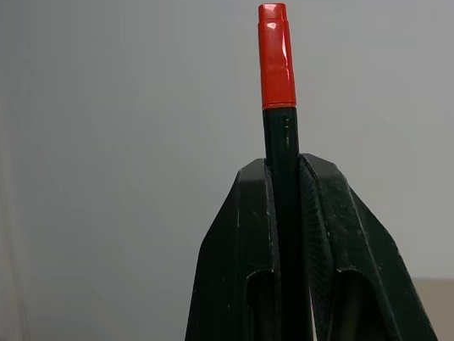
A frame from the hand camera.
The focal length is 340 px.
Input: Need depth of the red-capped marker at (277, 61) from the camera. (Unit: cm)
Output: 10.4
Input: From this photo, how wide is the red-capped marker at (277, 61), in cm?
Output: 1.0
